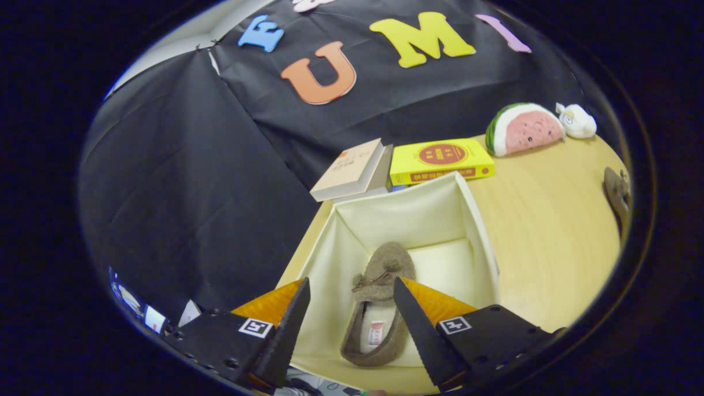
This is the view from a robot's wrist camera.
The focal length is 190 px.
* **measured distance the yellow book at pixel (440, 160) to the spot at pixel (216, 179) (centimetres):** 88.3
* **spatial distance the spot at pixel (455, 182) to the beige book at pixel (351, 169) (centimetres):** 34.4
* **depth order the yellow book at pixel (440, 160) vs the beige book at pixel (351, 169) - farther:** beige book
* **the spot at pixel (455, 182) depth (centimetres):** 21.4
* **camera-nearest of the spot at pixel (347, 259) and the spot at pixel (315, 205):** spot at pixel (347, 259)
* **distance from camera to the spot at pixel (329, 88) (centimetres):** 67.6
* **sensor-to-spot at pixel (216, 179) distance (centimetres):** 68.1
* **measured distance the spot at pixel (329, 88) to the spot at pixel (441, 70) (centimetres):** 48.5
